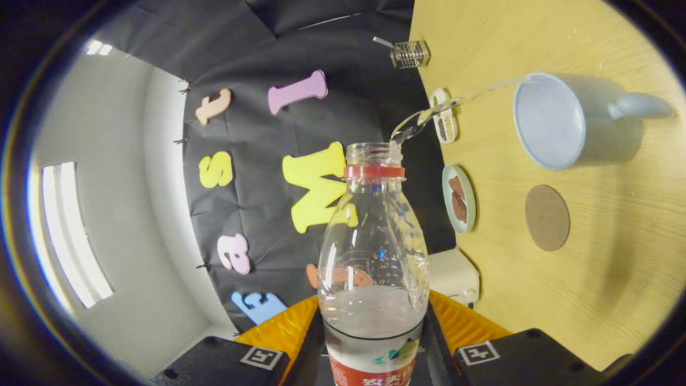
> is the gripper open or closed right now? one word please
closed
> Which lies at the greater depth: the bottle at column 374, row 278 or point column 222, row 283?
Point column 222, row 283.
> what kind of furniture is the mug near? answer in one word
table
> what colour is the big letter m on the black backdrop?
yellow
